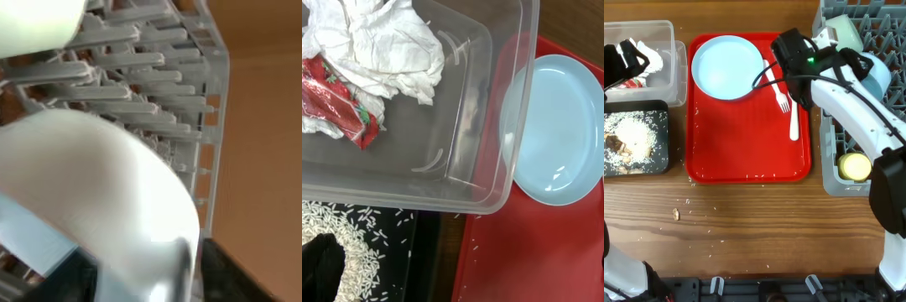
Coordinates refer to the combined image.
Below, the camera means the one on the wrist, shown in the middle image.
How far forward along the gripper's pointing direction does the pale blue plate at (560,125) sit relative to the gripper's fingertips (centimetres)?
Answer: Looks like 26.7 centimetres.
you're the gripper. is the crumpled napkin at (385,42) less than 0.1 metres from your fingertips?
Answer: No
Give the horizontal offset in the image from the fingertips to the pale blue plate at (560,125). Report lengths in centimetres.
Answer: Around 11.4 centimetres to the right.
